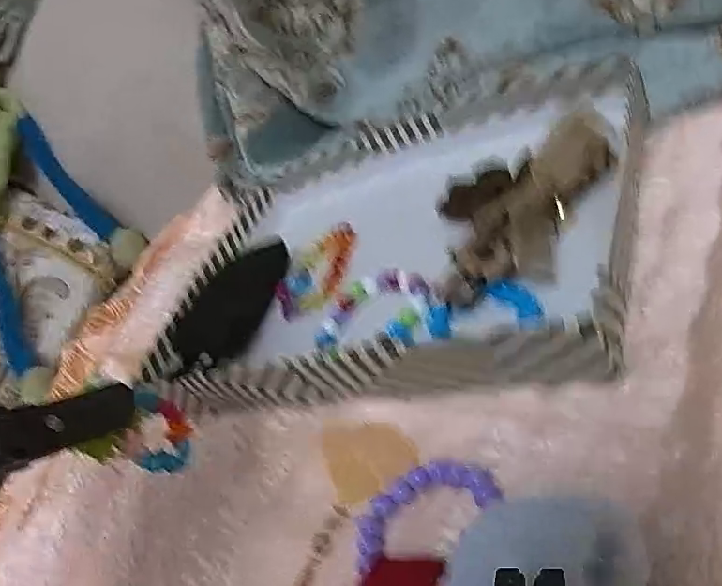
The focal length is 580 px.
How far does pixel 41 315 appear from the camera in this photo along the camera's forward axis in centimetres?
80.7

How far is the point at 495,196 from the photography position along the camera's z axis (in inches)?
11.97

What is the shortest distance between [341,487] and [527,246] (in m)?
0.13

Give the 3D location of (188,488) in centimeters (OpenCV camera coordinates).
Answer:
(-10.5, 10.6, 31.5)

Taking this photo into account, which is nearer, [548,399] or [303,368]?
[548,399]

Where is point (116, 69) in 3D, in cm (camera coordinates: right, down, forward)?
(-35.8, -32.9, 73.0)

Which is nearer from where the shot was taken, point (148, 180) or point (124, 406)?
point (124, 406)

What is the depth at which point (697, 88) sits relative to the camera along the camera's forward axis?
12.18 inches

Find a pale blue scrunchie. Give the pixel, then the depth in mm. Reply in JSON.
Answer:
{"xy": [557, 541], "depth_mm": 116}

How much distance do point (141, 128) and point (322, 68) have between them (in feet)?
1.20

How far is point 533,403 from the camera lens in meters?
0.21

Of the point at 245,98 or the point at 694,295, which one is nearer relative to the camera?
the point at 694,295

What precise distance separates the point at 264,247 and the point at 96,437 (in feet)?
0.81

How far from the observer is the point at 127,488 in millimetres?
361

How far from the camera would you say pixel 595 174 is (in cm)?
28.2

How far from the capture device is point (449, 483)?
206 millimetres

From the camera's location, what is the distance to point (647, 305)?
8.52 inches

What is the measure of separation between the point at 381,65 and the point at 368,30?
1.45 inches
